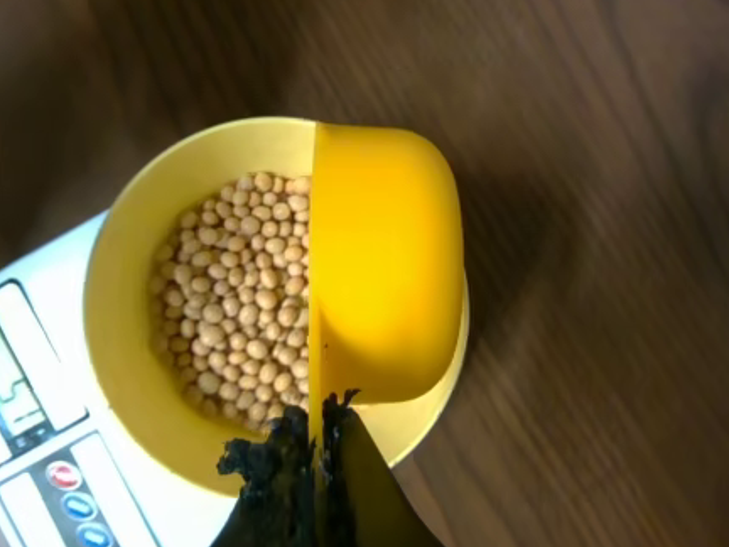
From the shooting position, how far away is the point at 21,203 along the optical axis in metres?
0.239

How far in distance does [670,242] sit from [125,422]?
24.9 centimetres

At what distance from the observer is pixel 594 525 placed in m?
0.265

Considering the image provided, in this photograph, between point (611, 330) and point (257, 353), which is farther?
point (611, 330)

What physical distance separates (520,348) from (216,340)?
0.469ft

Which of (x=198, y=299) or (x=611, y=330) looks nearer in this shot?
(x=198, y=299)

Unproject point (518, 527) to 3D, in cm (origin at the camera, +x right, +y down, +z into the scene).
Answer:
(6.9, 11.6, 26.1)

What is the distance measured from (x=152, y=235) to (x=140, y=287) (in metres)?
0.019

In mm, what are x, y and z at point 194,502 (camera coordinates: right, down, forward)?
(-71, 96, 224)

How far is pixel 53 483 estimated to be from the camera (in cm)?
22.0

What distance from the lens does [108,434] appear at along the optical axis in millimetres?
219

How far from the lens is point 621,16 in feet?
0.892

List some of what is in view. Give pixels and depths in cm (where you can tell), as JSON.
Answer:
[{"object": "bowl", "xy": [130, 243], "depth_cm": 17.2}, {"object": "scoop", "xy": [387, 262]}]

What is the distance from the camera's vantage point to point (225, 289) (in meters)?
0.193

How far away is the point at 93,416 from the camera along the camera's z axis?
0.716ft

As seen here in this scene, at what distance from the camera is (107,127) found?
0.244 metres

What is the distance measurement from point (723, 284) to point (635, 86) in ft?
0.331
